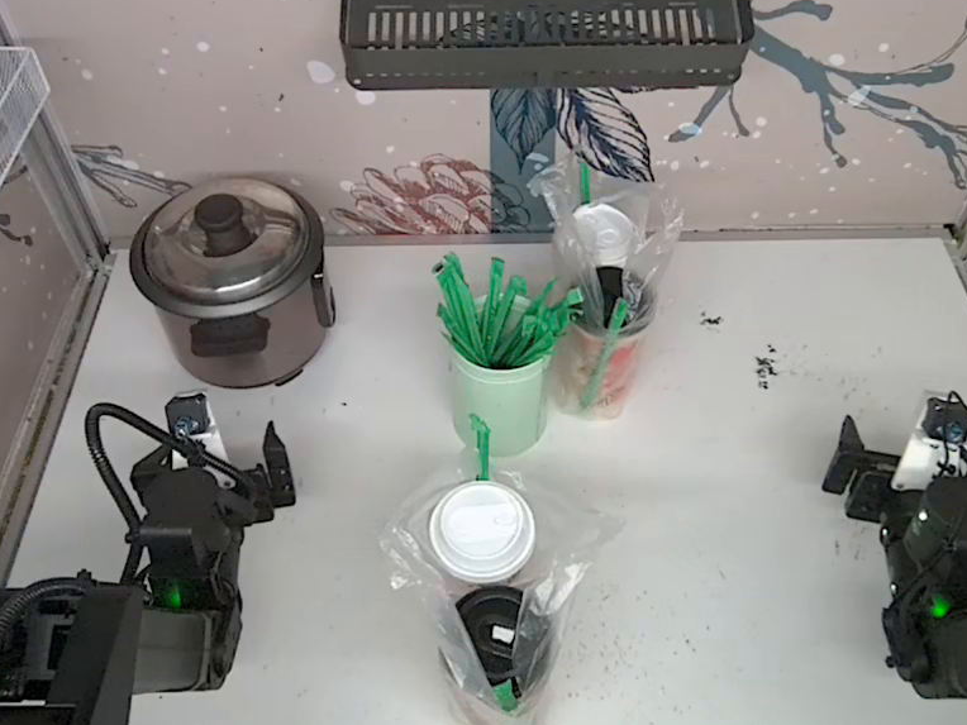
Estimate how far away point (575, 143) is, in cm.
118.4
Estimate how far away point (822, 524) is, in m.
0.962
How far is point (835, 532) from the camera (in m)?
0.967
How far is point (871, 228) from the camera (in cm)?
127.5
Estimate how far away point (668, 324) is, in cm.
114.2
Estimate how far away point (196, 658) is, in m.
0.665
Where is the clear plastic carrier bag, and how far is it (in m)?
(614, 233), 0.992 m
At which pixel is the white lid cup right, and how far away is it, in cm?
(609, 229), 99.6 cm
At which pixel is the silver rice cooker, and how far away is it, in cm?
(238, 284), 93.8 cm
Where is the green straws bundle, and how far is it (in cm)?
(505, 325), 98.0 cm
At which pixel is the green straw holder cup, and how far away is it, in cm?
(511, 400), 96.4 cm
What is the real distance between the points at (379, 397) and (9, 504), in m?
0.434
